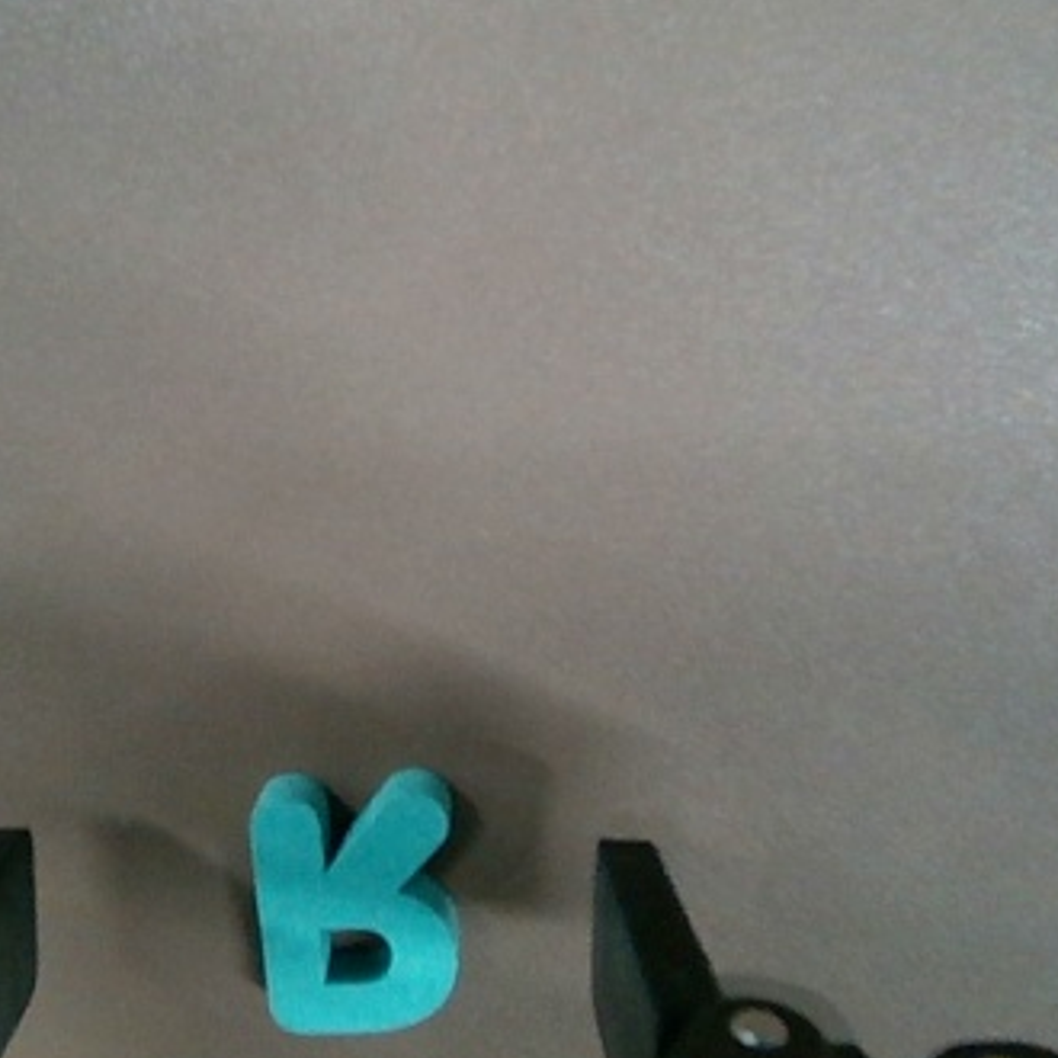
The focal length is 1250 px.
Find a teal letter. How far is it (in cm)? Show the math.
Pixel: (357, 921)
Endpoints: (258, 909), (450, 899)
Apparent size = sqrt((450 - 258)^2 + (909 - 899)^2) = 192 px
Real size: about 2.4 cm
Distance = focal length * real size / apparent size = 1250 * 2.4 / 192 = 15.6 cm
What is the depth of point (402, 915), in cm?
15.3
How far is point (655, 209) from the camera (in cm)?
14.6
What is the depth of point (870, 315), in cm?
14.7
